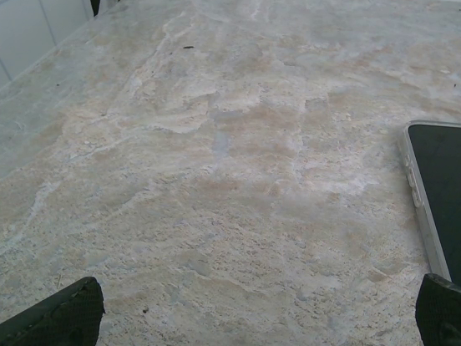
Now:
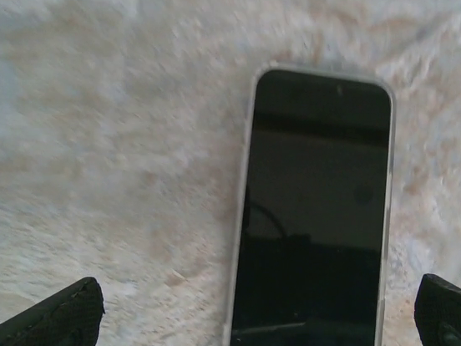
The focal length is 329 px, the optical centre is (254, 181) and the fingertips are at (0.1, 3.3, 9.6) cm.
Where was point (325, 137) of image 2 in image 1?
out of view
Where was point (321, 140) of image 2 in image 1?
out of view
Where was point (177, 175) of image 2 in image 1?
[357, 195]
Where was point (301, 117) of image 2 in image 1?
[451, 149]
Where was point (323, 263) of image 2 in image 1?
out of view
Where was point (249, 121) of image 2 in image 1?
[410, 151]
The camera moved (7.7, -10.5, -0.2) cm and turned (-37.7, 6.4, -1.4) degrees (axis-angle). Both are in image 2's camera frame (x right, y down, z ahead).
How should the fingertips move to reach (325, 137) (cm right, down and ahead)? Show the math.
Match in image 1: out of view, so can't triangulate
Depth by eye ≈ 15.8 cm
Right of the camera = (x − centre x) × depth ÷ focal length = (325 − 254) × 15.8 ÷ 329 = 3.4 cm
Down from the camera = (y − centre y) × depth ÷ focal length = (137 − 181) × 15.8 ÷ 329 = -2.1 cm
From the fingertips = (right, down, depth) − fingertips = (3.4, -2.1, 15.8) − (0.1, 3.3, 9.6) = (3.3, -5.4, 6.2) cm
If I closed now, would that point be between the fingertips? no
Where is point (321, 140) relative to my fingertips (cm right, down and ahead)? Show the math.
Match in image 1: out of view, so can't triangulate
Depth by eye ≈ 15.8 cm
Right of the camera = (x − centre x) × depth ÷ focal length = (321 − 254) × 15.8 ÷ 329 = 3.2 cm
Down from the camera = (y − centre y) × depth ÷ focal length = (140 − 181) × 15.8 ÷ 329 = -2.0 cm
From the fingertips = (right, down, depth) − fingertips = (3.2, -2.0, 15.8) − (0.1, 3.3, 9.6) = (3.1, -5.3, 6.2) cm
If I closed now, would that point be between the fingertips? no
